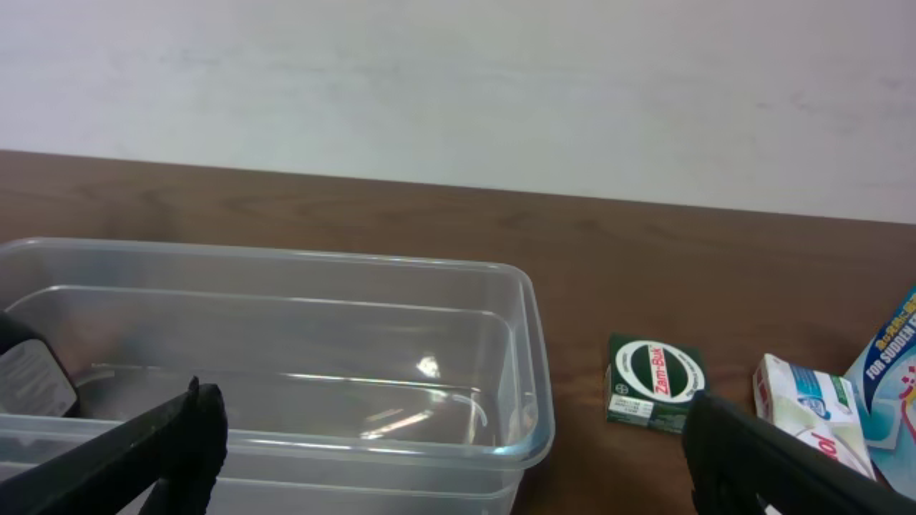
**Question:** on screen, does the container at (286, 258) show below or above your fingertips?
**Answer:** above

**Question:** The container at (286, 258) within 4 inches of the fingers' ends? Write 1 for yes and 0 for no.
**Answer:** 0

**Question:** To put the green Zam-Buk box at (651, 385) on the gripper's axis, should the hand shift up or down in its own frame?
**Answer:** down

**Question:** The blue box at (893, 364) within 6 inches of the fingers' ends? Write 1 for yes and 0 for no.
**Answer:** 0

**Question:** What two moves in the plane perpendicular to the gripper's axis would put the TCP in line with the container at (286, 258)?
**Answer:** left by 3.9 inches / down by 1.7 inches

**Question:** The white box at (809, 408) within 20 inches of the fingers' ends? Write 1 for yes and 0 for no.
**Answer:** 1

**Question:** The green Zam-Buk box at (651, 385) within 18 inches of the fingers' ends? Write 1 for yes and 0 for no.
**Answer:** 1

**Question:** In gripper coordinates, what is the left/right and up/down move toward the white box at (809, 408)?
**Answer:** right by 8.2 inches / down by 4.9 inches

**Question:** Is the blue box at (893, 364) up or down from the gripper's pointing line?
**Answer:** down

